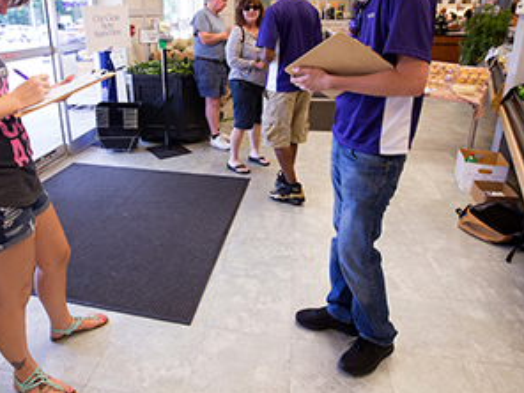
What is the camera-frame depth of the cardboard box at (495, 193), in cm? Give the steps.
Edge pixels: (470, 194), (519, 197)
True span parallel to the image plane: about 37.4 cm
Span in pixels = sqrt((519 - 470)^2 + (197 - 194)^2) = 49 px
Focal length: about 390 px
Distance from the camera = focal length * true span / span in pixels = 390 * 37.4 / 49 = 297.7 cm
